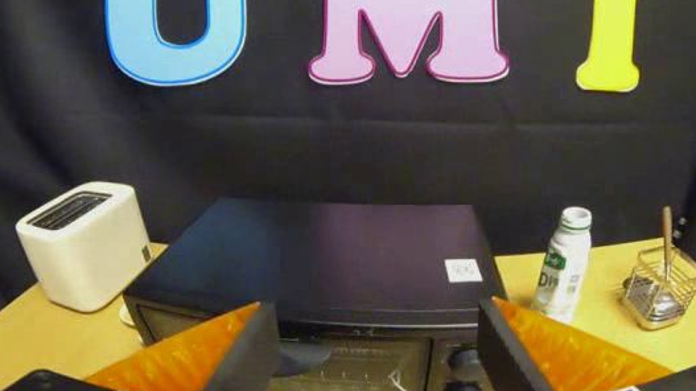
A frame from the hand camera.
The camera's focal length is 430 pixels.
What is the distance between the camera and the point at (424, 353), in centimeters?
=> Roughly 31.6 centimeters.
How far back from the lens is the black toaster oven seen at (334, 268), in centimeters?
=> Depth: 37.5 centimeters.
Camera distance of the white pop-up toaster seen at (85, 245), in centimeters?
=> 52.1 centimeters or so.
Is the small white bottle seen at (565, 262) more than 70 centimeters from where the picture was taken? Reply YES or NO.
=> NO
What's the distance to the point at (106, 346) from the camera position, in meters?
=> 0.485 meters, roughly.
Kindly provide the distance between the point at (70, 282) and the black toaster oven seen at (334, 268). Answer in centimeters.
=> It's about 40.9 centimeters.
